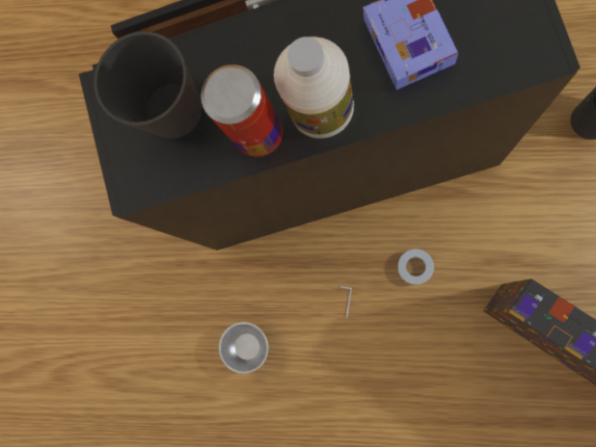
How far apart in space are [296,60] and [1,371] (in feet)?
2.96

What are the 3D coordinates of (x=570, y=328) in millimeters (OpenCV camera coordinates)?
(345, 133, 821)

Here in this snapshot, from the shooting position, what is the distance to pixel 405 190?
1.05 m

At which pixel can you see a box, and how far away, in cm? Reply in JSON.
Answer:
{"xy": [410, 35], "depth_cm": 64.3}

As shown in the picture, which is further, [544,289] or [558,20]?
[544,289]

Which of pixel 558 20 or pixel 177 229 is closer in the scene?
pixel 558 20

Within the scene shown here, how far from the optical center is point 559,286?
1033 mm

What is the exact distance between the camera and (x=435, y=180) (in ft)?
3.41

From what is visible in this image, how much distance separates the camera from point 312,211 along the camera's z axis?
99.9 cm

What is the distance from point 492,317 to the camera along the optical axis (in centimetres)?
104.0

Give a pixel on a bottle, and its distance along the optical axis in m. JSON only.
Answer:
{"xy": [315, 86], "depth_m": 0.556}

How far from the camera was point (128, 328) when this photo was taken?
3.664 feet

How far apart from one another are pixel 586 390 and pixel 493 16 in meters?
0.64

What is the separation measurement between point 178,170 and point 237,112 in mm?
166

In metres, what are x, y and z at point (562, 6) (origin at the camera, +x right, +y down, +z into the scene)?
(0.443, -0.364, 1.089)

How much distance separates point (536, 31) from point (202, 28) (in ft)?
1.17

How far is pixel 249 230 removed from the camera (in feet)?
3.31

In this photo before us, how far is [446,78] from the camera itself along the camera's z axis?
2.175 feet
